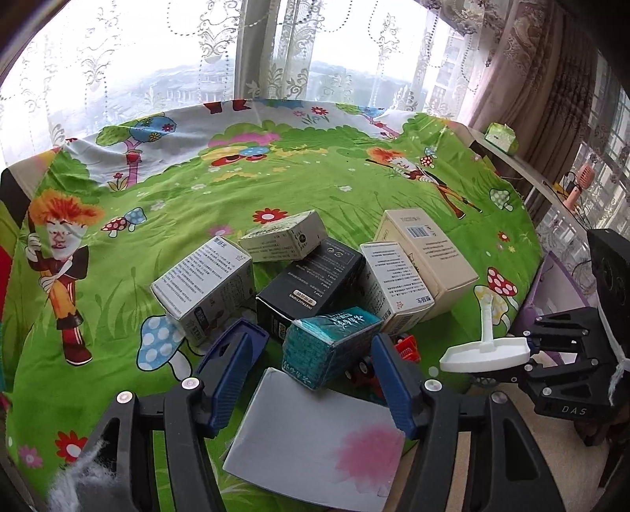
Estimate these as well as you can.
Quick check: how far is the black box at <311, 284> from the teal box at <331, 347>?
Answer:
around 59mm
Quick check: how far is the white box at <394, 288> from the pink flower at <373, 457>?
Answer:
around 116mm
Quick check: how far is the point at <245, 107> from the beige box at <429, 256>?
Answer:
around 506mm
Quick check: how far is the point at <378, 143> from the point at <136, 222>?
Answer:
around 526mm
Quick check: how far is the point at <339, 282> from the point at <151, 297>?
Answer:
around 159mm
Quick check: how far is the point at <135, 221> from the point at <239, 329>?
Answer:
around 211mm
